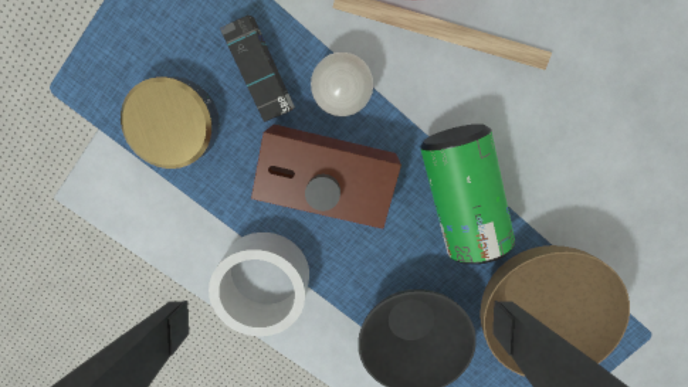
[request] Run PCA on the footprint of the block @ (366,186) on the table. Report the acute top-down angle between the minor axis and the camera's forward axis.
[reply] 13 deg
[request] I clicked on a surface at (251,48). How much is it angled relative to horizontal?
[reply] 1 deg
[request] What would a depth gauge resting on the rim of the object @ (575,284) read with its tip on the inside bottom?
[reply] 6.1 centimetres
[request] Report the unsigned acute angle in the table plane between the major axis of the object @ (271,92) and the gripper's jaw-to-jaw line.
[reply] 67 deg
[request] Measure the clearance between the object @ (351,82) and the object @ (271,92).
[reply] 2.4 centimetres
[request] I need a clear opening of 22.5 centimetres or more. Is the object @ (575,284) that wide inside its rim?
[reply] no
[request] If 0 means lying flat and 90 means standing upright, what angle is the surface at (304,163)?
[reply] 0 deg
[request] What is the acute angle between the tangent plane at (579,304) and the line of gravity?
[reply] 49 deg
